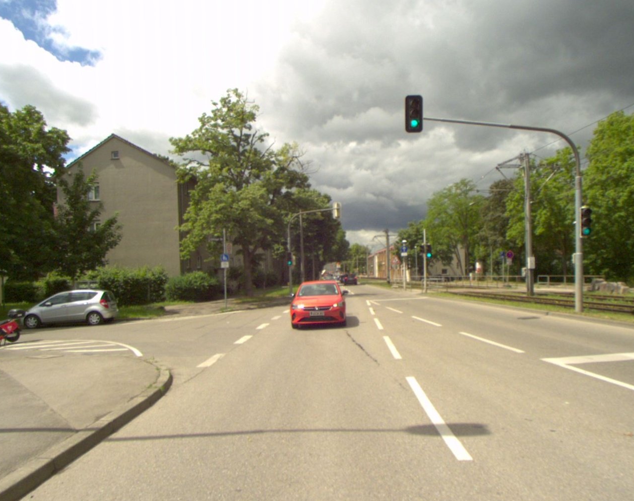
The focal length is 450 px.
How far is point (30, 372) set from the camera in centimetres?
869

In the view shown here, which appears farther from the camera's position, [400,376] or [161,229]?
[161,229]

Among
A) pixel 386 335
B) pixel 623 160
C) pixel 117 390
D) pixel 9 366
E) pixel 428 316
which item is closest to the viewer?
pixel 117 390

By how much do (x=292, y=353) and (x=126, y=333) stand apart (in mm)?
8797

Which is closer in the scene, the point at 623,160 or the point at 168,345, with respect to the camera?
the point at 168,345

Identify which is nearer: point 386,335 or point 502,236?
point 386,335

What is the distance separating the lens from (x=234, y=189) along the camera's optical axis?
2959 centimetres

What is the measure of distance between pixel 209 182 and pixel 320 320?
1670 centimetres

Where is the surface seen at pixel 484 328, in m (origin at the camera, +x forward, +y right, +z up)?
(12.84, 4.80, -2.25)

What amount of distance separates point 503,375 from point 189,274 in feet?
88.5

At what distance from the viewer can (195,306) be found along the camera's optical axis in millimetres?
27345

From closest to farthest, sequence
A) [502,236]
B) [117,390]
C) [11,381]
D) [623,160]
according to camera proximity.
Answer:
[117,390] → [11,381] → [623,160] → [502,236]

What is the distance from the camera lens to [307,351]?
10.2 m

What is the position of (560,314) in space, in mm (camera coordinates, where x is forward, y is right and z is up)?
(14093, 7613, -2053)

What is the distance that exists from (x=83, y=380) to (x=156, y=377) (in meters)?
1.22

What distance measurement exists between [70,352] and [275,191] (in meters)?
20.4

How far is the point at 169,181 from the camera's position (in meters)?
33.0

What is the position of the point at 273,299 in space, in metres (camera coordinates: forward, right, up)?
(29.17, -2.80, -3.25)

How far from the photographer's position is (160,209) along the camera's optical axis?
33049 millimetres

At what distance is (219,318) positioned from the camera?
66.1 feet

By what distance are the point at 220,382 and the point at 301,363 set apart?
6.26 ft

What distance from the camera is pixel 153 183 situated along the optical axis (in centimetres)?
3318

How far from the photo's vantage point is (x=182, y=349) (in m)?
11.7
